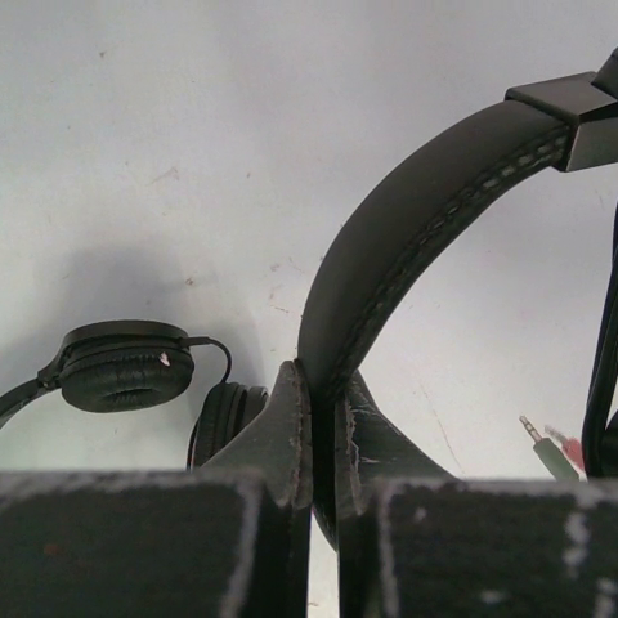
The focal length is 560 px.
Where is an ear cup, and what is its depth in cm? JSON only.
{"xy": [117, 376], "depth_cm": 27.1}
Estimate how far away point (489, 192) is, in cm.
9.9
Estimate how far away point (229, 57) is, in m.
0.369
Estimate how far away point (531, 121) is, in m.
0.104
